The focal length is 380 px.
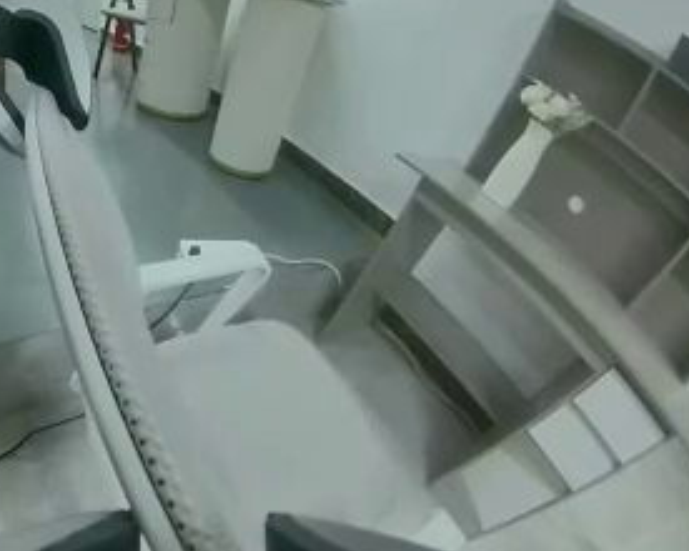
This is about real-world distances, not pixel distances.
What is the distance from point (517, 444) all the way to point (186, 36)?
211.5cm

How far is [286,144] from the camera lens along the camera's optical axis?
1.908m

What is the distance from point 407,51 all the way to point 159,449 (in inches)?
65.84

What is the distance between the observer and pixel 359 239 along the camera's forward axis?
1.586 metres

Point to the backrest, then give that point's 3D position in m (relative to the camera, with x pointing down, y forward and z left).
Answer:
(113, 366), at (0.028, 0.100, 0.071)

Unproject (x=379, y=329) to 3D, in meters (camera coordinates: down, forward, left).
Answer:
(0.231, 1.692, -0.156)

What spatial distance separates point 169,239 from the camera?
107.5 centimetres

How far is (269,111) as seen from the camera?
148.7cm

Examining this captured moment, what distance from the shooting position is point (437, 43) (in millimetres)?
1381

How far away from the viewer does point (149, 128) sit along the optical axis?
1.637m

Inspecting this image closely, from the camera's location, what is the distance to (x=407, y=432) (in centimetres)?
132.6

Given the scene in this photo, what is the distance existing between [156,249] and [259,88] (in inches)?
31.59

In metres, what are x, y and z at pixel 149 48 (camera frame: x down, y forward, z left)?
(-1.220, 1.657, 0.904)

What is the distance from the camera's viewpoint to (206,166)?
154.7 centimetres

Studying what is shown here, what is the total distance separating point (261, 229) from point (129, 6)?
2.016m

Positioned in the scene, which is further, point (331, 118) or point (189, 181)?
point (331, 118)

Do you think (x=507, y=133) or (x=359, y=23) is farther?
(x=359, y=23)

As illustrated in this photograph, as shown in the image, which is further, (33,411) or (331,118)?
(331,118)
